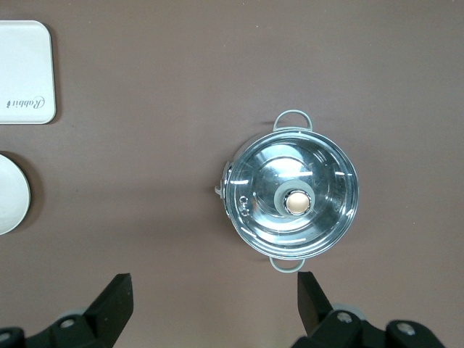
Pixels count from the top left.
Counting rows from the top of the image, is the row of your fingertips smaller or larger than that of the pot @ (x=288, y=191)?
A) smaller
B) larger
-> B
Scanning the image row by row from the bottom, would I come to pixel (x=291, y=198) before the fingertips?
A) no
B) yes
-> A
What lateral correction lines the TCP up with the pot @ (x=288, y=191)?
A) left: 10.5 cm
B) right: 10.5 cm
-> B
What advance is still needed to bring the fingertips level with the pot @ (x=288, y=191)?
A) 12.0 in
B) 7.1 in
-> A
